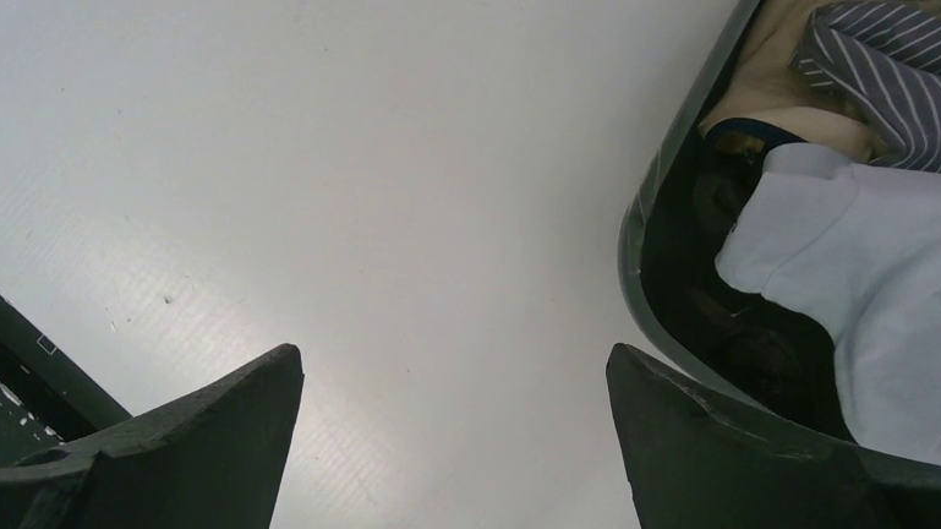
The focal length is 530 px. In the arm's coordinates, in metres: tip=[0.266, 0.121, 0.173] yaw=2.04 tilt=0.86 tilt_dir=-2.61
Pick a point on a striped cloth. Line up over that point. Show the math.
Striped cloth: at (882, 54)
Going straight down, the gripper lands at: (476, 312)
Error right in the image: about 0.189 m
Error up in the image: about 0.124 m
Image right, in the arm's axes = (cos(yaw), sin(yaw)) = (cos(2.04), sin(2.04)) = (-0.452, 0.892)
Image up, in the arm's axes = (-sin(yaw), cos(yaw)) = (-0.892, -0.452)
Move = error right * image right + error up * image up = 0.189 * (-0.452, 0.892) + 0.124 * (-0.892, -0.452) = (-0.196, 0.113) m
New position = tip + move = (0.266, 0.121) + (-0.196, 0.113) = (0.070, 0.234) m
Distance to move = sqrt((-0.196)^2 + 0.113^2) = 0.226 m
Lined up before moving (within 0.02 m)? 0.226 >= 0.02, so no
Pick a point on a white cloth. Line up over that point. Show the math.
White cloth: at (851, 244)
Going straight down, the gripper lands at: (476, 312)
Error right in the image: about 0.154 m
Error up in the image: about 0.035 m
Image right, in the arm's axes = (cos(yaw), sin(yaw)) = (cos(2.04), sin(2.04)) = (-0.452, 0.892)
Image up, in the arm's axes = (-sin(yaw), cos(yaw)) = (-0.892, -0.452)
Move = error right * image right + error up * image up = 0.154 * (-0.452, 0.892) + 0.035 * (-0.892, -0.452) = (-0.101, 0.122) m
New position = tip + move = (0.266, 0.121) + (-0.101, 0.122) = (0.165, 0.243) m
Distance to move = sqrt((-0.101)^2 + 0.122^2) = 0.158 m
Lined up before moving (within 0.02 m)? 0.158 >= 0.02, so no
